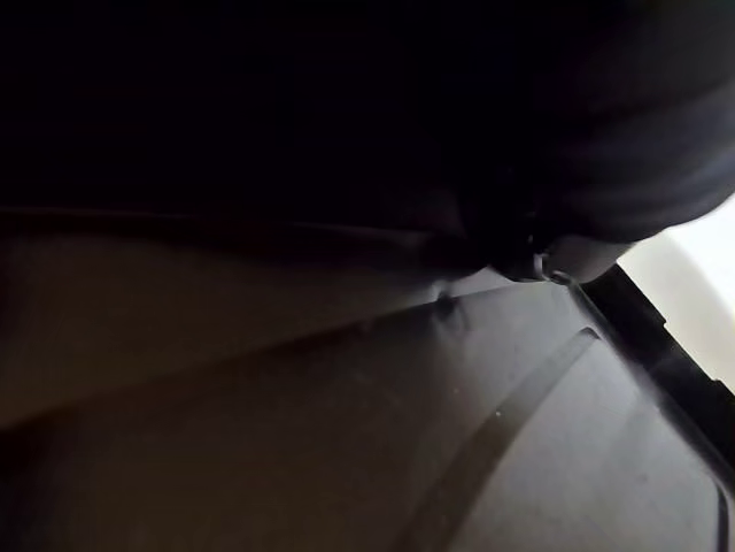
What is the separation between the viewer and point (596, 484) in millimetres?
128

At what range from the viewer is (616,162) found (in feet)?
0.289

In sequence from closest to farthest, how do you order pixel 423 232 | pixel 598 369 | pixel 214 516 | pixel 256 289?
1. pixel 214 516
2. pixel 256 289
3. pixel 423 232
4. pixel 598 369

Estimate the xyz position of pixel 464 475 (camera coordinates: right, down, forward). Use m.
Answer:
(0.024, 0.049, 0.099)

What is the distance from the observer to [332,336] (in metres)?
0.096

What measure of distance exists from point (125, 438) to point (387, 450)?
5.5cm

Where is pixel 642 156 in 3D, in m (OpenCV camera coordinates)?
(0.063, -0.033, 0.085)

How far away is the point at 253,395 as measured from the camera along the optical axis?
0.078 m

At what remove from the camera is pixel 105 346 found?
0.068m

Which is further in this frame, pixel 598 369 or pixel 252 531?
pixel 598 369

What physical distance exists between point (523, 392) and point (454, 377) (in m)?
0.034

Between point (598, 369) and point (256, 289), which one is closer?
point (256, 289)

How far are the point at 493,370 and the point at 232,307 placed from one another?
0.298 feet

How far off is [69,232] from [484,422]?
11.8cm

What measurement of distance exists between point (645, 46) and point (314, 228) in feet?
0.272

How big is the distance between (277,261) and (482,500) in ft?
0.280

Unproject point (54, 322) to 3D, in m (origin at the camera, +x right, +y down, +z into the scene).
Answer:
(-0.059, 0.005, 0.066)

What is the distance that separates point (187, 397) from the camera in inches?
2.81

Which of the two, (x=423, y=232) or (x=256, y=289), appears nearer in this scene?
(x=256, y=289)

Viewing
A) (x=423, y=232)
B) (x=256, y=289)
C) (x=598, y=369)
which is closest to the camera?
(x=256, y=289)

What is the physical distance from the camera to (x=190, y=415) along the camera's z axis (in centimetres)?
7.0

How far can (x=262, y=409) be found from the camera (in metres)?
0.078

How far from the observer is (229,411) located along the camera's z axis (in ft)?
0.243
